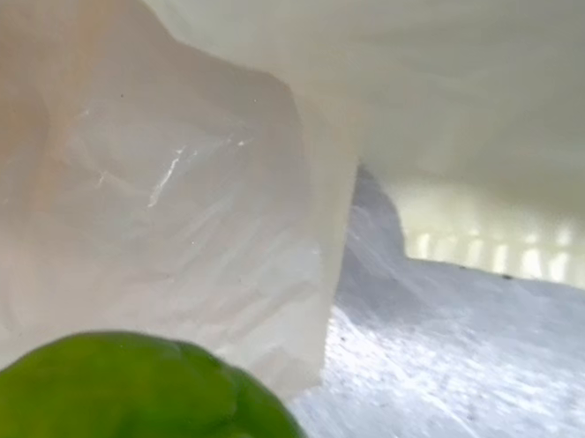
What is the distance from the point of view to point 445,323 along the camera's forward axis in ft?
0.595

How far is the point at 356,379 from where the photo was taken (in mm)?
198

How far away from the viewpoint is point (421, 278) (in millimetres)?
180

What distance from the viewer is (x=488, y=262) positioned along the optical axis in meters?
0.171

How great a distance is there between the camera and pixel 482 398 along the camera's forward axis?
0.184 metres

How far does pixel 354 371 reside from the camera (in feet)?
0.649

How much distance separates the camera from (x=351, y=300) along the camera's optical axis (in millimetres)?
191

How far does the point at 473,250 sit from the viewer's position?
0.565ft

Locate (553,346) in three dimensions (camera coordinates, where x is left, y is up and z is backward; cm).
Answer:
(-6.1, -2.9, -17.1)

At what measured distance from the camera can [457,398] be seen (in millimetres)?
186
